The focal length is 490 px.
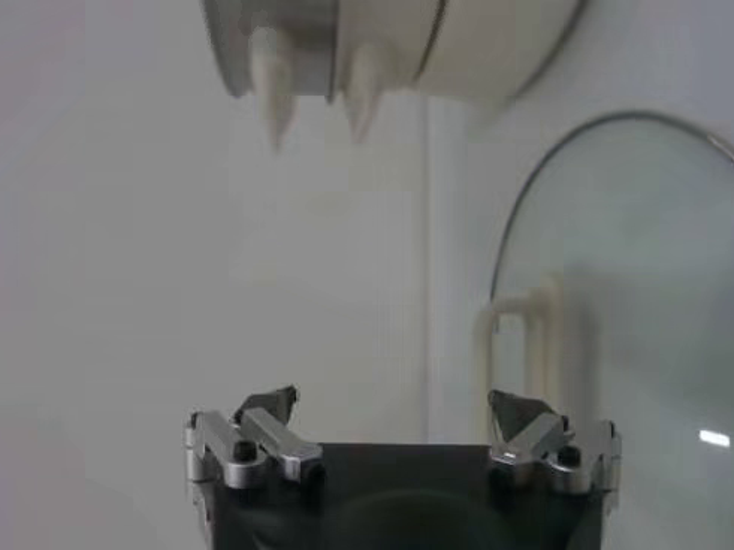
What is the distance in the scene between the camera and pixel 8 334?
23.18 inches

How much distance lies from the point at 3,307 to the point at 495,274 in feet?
1.872

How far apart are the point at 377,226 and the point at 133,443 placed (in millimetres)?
401

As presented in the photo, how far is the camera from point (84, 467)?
1.949ft

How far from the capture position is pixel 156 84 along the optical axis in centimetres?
60.7

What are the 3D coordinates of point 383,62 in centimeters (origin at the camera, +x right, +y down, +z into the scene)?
(1.0, -12.4, 28.7)

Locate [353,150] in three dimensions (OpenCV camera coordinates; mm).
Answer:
(-17, -159, 628)

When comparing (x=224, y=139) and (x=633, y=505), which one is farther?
(x=224, y=139)

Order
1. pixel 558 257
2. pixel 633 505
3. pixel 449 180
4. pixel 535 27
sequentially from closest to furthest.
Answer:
1. pixel 633 505
2. pixel 535 27
3. pixel 558 257
4. pixel 449 180

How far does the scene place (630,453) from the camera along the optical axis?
0.902ft

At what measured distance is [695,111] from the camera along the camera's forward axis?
22.7cm

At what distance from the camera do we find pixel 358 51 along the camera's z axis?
0.916 ft

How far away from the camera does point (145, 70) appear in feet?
1.989

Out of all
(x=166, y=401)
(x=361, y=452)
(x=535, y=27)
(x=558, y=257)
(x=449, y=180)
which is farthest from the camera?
(x=166, y=401)

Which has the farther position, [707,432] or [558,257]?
[558,257]

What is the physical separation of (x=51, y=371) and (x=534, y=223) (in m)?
0.574

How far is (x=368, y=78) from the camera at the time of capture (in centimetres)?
29.0

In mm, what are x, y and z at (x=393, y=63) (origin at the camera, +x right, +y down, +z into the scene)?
(16, -126, 292)

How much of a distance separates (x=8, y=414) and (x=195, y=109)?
0.430 metres

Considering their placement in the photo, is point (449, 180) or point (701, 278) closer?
point (701, 278)

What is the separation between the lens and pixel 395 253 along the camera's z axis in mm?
632

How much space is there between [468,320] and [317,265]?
20.9 cm

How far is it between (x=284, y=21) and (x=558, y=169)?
20.4 centimetres
